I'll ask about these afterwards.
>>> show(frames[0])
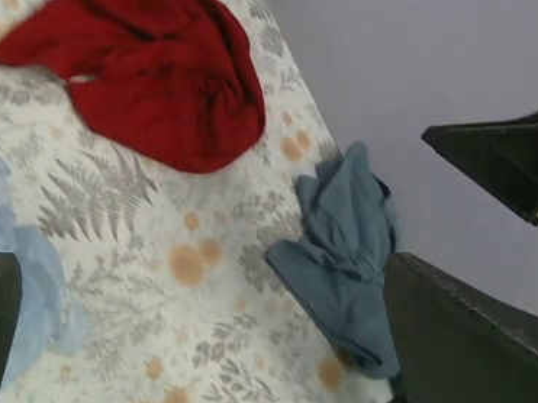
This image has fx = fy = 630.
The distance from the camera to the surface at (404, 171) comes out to 38 in.
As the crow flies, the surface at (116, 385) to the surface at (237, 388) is 5 in.
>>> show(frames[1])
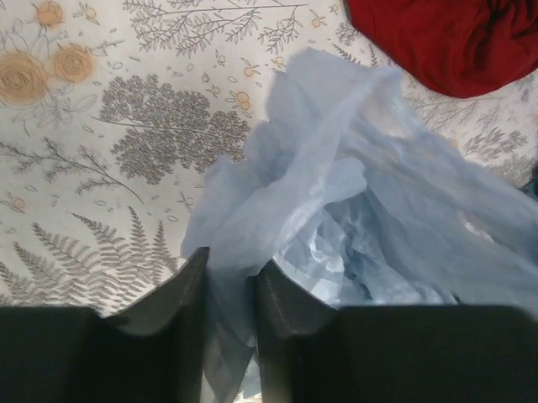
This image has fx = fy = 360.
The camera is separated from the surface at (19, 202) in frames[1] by 10 in.
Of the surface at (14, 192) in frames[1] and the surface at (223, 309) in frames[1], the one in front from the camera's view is the surface at (223, 309) in frames[1].
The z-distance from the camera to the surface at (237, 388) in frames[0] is 25 in.
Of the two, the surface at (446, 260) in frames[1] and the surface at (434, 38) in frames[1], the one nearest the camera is the surface at (446, 260) in frames[1].
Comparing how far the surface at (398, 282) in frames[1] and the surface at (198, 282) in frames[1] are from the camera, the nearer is the surface at (198, 282) in frames[1].
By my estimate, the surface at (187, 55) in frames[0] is 29 in from the camera.
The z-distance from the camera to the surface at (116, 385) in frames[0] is 21 in.
